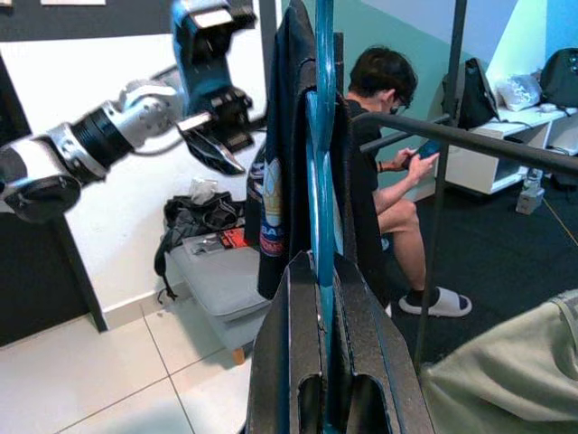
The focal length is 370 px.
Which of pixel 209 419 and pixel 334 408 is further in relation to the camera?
pixel 209 419

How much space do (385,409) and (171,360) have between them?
1.236m

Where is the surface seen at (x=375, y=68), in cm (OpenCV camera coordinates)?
(23.7, -39.3, 99.2)

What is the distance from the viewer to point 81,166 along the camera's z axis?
1.177 feet

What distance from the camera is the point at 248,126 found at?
0.338 m

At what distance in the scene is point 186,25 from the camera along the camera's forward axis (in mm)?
286

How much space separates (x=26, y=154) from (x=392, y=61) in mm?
910

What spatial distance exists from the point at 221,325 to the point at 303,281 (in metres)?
1.008

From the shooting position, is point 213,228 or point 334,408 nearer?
point 334,408

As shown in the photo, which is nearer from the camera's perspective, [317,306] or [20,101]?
[317,306]

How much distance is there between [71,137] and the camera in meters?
0.353

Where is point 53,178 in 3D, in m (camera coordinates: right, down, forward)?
(-0.222, -0.032, 0.342)

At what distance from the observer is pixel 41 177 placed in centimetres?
33.6

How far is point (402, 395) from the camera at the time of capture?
6.2 cm

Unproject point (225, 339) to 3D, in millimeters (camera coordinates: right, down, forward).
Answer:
(-181, 363, 1036)

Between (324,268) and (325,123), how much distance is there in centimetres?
3.9

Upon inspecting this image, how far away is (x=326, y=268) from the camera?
8.4 centimetres

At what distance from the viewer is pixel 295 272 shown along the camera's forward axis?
8.5cm

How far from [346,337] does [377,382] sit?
0.40 inches

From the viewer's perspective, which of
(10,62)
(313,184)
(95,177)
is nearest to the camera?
(313,184)

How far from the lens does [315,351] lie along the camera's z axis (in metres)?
0.067

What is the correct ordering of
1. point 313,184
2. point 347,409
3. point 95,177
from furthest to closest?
point 95,177, point 313,184, point 347,409

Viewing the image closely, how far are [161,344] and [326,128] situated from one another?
1.277 m
